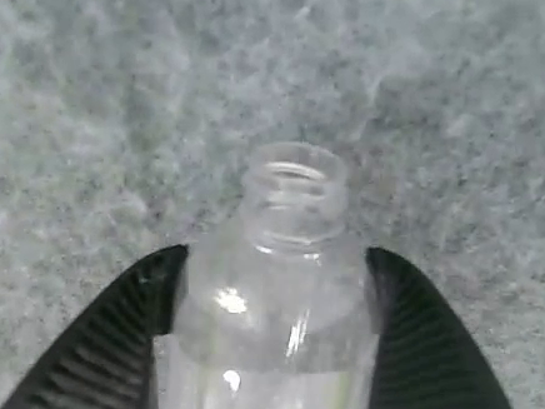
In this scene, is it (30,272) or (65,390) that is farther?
(30,272)

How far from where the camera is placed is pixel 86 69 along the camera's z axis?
0.12 m

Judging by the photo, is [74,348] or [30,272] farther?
[30,272]

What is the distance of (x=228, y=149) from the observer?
126 millimetres

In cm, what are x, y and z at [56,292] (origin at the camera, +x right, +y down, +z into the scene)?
(-5.4, 2.2, 14.6)

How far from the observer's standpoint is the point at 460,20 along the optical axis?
112 mm

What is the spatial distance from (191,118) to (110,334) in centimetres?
4.8

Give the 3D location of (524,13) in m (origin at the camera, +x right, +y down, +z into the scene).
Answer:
(0.050, -0.038, 0.111)

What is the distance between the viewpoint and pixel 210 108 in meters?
0.12

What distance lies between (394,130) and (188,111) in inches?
1.77

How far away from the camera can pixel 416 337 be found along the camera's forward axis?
4.06 inches

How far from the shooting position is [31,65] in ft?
0.39

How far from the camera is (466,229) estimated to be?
13.5cm

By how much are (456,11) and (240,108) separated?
0.157 feet

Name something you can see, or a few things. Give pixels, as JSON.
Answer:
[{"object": "clear bottle", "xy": [286, 285]}]

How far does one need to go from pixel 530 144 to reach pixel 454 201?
0.02 metres

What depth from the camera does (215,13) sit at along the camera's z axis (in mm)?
112
